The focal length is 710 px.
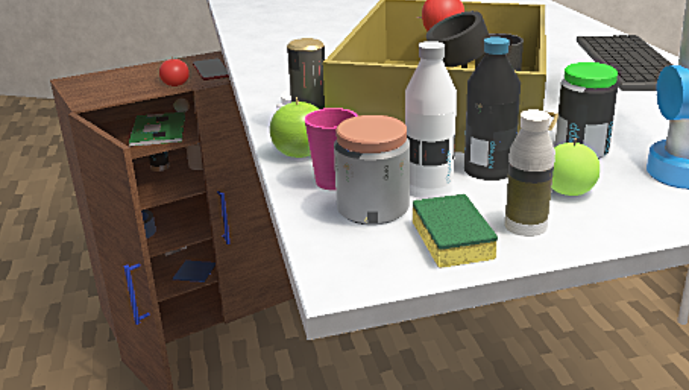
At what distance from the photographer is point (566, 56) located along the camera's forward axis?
1.35 meters

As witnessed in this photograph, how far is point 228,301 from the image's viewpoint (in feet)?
7.04

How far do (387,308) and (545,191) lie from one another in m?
0.22

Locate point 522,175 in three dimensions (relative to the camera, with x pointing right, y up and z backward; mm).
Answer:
(190, 21, -745)

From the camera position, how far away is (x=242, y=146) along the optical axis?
1958 millimetres

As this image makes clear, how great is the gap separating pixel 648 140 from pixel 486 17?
0.41 m

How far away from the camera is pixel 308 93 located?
1.01 meters

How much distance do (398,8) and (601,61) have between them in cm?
39.1

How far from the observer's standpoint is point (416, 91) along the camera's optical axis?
31.74 inches

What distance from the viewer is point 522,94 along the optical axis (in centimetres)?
91.5

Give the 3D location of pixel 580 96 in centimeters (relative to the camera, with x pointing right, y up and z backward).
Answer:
(30.6, 12.8, -89.7)

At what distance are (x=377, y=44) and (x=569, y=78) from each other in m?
0.44

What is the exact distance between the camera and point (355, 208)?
801 millimetres

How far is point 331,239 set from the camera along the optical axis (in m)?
0.79

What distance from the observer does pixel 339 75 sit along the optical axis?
0.97m

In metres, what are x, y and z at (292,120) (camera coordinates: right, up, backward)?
(-0.069, 0.098, -0.936)

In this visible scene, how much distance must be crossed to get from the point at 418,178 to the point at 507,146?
0.414 ft
